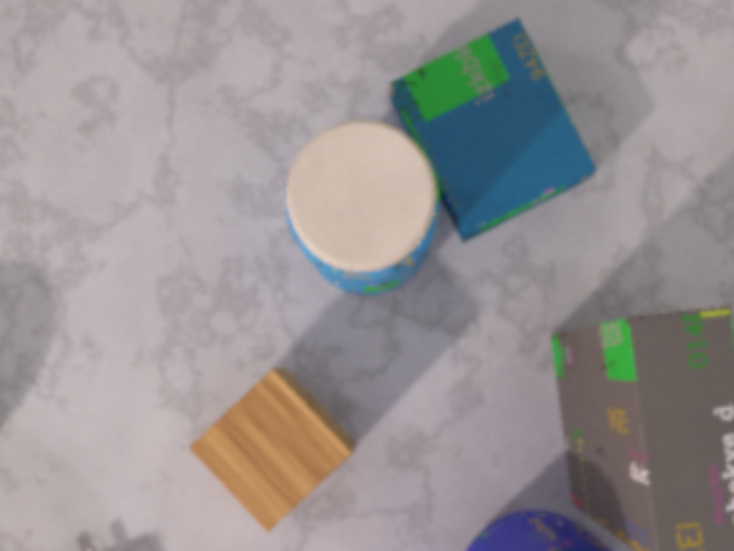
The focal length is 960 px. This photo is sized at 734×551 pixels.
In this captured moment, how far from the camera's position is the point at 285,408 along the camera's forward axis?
1.490ft

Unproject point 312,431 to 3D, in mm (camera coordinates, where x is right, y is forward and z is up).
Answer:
(-26, 453, -75)

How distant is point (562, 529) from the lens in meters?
0.433

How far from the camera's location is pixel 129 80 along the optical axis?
530mm

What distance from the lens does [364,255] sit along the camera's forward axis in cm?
40.0

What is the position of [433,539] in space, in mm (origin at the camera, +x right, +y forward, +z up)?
(36, 501, -142)

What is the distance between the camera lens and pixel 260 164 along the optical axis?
523 millimetres

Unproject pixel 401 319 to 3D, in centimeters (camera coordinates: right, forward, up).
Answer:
(1.9, 51.3, -2.4)

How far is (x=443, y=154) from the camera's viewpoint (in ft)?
1.615

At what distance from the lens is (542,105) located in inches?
19.42

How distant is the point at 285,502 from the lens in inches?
17.70

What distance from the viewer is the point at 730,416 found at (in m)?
0.340
